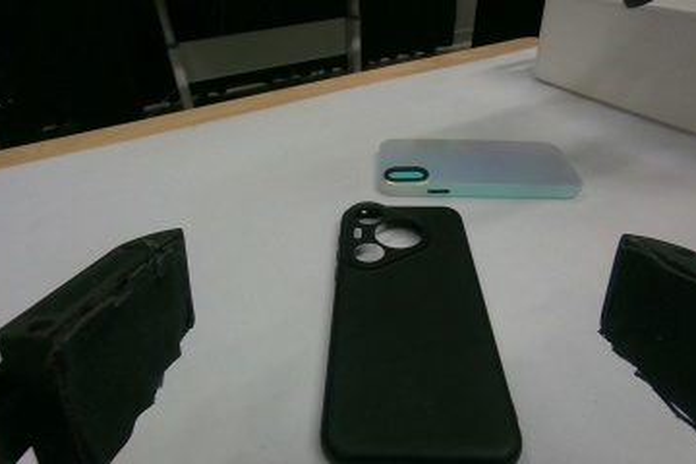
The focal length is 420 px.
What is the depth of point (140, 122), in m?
0.47
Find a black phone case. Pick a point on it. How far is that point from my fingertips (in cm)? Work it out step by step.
Where the fingertips would meet: pixel (393, 260), depth ≈ 11.4 cm
Black phone case: pixel (418, 406), depth ≈ 16.9 cm
Forward = object depth − fingertip depth = 16.9 − 11.4 = 5.5 cm
Right of the fingertips ≈ 1.5 cm
Down from the fingertips ≈ 6.3 cm
Total distance = √(forward² + right² + down²) = √(5.5² + 1.5² + 6.3²) = 8.5 cm
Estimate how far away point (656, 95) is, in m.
0.38
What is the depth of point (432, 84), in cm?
49.1
